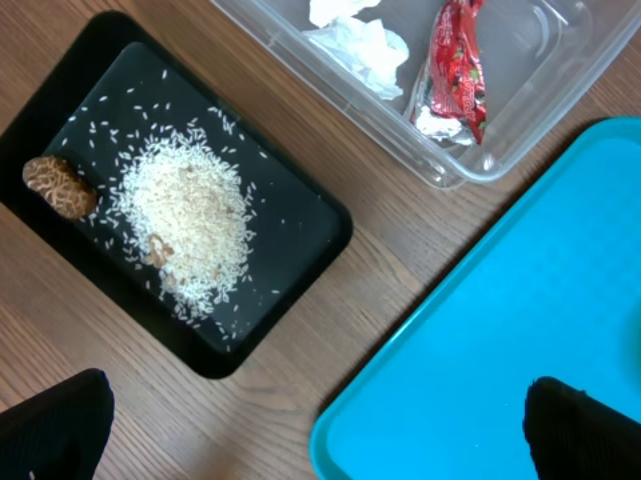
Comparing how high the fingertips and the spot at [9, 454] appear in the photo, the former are higher.
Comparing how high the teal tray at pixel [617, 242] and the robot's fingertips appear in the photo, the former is higher.
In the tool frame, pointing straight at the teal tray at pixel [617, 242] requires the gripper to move down.
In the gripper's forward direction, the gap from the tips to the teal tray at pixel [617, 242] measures 10.4 inches.
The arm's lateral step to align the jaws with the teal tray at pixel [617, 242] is 10.1 inches right.
